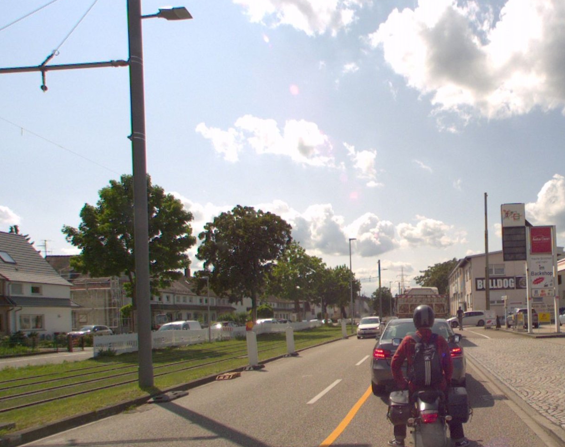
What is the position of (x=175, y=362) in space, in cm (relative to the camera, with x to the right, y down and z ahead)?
(-409, 553, 1939)

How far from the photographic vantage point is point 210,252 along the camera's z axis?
4352 cm

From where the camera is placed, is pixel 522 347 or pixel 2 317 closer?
pixel 522 347

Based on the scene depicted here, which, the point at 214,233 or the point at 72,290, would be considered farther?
the point at 72,290

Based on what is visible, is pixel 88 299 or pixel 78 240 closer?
pixel 78 240

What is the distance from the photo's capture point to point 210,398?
30.9ft

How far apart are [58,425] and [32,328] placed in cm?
4273

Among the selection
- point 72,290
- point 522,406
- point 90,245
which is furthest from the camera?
point 72,290

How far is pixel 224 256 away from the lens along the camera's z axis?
1700 inches

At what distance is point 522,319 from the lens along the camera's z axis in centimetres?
2749

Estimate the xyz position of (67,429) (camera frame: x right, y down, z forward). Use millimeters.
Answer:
(-3240, 3231, 7888)

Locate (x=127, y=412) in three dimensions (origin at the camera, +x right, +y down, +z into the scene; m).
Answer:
(-2.74, 3.43, 8.97)

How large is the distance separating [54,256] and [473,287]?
4773 centimetres

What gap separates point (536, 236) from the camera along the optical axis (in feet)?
74.9

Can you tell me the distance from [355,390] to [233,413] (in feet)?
8.55

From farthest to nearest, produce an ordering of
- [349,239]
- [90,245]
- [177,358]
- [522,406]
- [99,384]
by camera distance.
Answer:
[349,239] > [90,245] > [177,358] > [99,384] > [522,406]

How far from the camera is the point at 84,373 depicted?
17.2 metres

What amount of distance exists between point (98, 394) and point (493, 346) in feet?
45.6

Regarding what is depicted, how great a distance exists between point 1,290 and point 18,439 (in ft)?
134

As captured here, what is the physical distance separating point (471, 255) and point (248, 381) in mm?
39930

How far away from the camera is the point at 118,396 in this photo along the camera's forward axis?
10.6m

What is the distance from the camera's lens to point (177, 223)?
2860 cm

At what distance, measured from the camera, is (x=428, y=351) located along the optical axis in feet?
14.3
